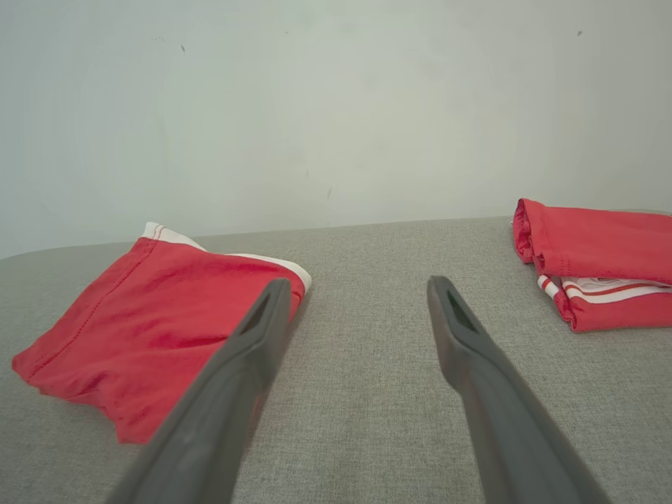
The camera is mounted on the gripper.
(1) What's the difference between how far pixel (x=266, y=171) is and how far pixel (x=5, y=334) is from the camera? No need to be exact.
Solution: roughly 29 centimetres
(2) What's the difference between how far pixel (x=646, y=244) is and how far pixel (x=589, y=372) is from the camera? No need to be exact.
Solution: roughly 6 centimetres
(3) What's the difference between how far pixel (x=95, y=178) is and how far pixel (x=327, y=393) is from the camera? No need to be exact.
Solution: roughly 46 centimetres
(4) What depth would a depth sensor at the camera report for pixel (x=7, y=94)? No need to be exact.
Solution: roughly 62 centimetres
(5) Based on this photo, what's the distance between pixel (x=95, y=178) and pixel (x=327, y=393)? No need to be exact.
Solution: roughly 66 centimetres
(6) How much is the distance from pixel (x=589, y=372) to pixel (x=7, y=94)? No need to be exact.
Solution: roughly 90 centimetres
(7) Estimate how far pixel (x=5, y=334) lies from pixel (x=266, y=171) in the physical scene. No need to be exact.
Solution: roughly 40 centimetres
